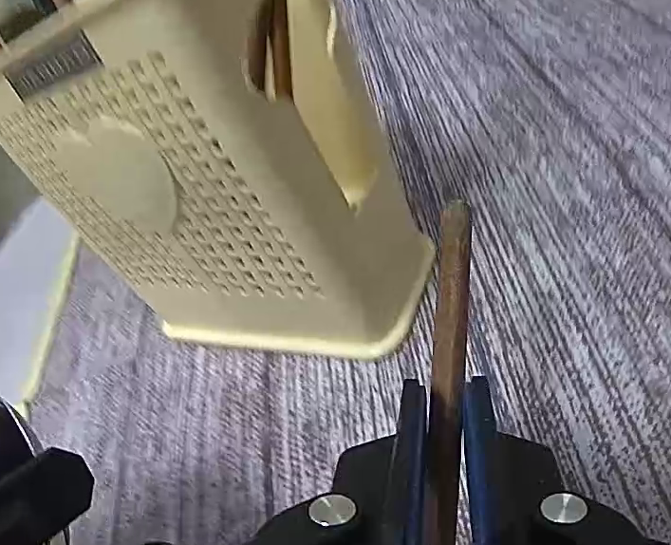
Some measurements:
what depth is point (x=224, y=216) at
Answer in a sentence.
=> The camera is 18.1 centimeters from point (x=224, y=216).
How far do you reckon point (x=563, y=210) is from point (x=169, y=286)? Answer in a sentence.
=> That's roughly 16.6 centimeters.
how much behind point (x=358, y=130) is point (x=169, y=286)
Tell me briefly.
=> About 5.1 centimeters further away.
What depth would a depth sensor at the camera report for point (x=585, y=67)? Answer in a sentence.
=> Point (x=585, y=67) sits about 28.7 centimeters away.
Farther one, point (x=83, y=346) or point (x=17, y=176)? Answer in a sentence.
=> Point (x=17, y=176) is the farther one.
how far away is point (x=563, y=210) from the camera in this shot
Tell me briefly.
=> Roughly 22.4 centimeters.
